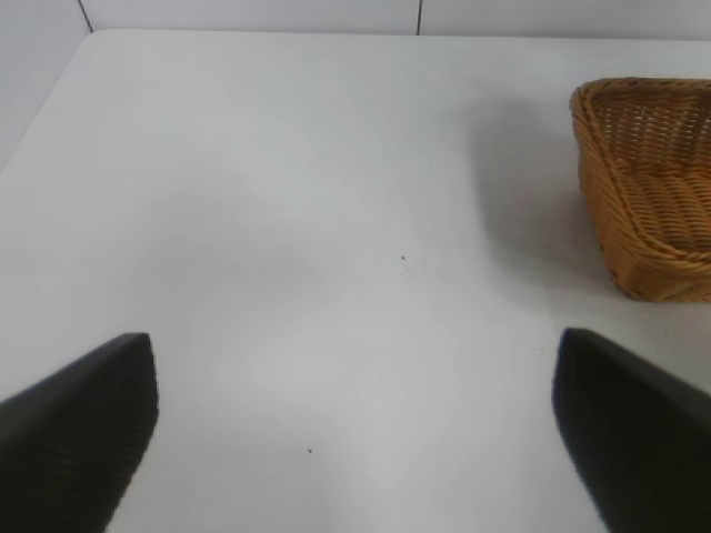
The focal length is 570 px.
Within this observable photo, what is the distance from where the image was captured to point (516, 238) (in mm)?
484

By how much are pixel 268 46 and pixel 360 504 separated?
0.508 meters

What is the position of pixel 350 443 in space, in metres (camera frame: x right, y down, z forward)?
(-0.008, 0.122, 0.366)

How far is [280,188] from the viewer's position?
513mm

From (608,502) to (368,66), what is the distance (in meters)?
0.591

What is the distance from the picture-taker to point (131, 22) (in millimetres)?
676

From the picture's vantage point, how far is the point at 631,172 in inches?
20.58

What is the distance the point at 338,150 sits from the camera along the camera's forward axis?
548 mm

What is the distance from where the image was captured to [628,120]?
0.504 m

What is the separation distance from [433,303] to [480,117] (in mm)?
240

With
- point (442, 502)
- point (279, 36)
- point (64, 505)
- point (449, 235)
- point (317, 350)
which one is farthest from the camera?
point (279, 36)

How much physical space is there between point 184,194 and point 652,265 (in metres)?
0.373

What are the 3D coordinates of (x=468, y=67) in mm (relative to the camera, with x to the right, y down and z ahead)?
(118, -206, 642)

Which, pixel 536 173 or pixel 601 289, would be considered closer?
pixel 601 289

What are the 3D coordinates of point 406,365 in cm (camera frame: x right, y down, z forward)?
(3.0, 8.0, 40.3)

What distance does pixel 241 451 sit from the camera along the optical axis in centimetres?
36.1

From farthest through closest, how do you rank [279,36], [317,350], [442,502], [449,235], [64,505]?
[279,36] > [449,235] > [317,350] > [442,502] > [64,505]

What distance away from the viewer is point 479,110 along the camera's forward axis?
1.949 feet

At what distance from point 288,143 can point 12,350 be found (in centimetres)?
28.5

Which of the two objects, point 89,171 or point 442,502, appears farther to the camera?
point 89,171

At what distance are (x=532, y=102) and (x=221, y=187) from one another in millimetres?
332

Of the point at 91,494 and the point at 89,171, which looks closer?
the point at 91,494

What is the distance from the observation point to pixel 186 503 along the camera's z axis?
341mm
